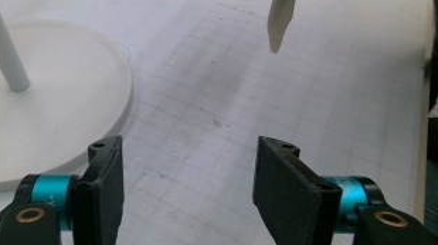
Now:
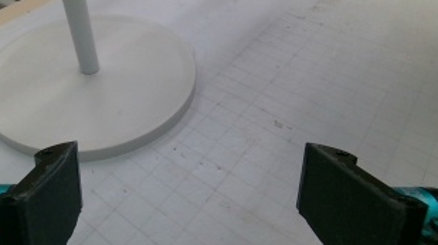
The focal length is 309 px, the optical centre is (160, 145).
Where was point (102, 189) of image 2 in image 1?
hidden
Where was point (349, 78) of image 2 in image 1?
[280, 68]
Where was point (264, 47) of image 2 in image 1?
[198, 42]
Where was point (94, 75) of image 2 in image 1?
[25, 92]
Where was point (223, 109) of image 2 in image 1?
[162, 113]
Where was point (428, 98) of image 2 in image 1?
[350, 81]
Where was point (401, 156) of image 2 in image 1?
[330, 141]
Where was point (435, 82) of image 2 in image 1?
[355, 65]
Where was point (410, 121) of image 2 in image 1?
[336, 105]
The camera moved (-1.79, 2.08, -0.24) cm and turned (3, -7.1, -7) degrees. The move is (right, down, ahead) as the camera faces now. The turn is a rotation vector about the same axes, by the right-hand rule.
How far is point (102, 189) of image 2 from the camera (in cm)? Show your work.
In image 1: hidden, so can't triangulate
Estimated depth ~ 22.9 cm
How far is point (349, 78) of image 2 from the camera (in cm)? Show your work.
In image 1: (280, 68)
Lens distortion: small
With the camera's turn undone = (280, 68) rotated by (-3, 7.1, 7) degrees = (333, 99)
Parallax in y = 99 - 78 = 21 px
Pixels from centre = 99 - 145 = -46 px
Depth = (focal length * move down - pixels from centre * move ahead) / parallax = (309 * 2.08 - (-46) * (-0.24)) / 21 = (642.72 - 11.04) / 21 = 631.68 / 21 = 30.1 cm
